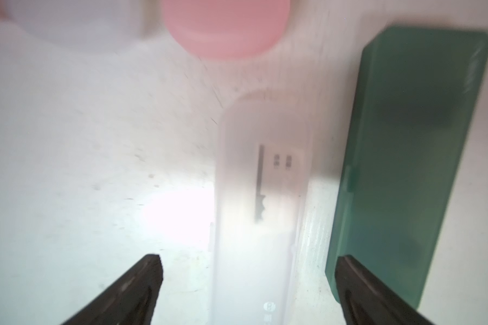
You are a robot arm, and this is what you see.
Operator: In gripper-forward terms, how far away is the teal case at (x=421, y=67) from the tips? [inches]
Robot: About 2.6 inches
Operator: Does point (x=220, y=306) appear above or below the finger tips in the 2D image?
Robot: Below
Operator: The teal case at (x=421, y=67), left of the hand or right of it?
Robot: Right
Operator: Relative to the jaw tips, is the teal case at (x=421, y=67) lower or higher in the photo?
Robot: Higher
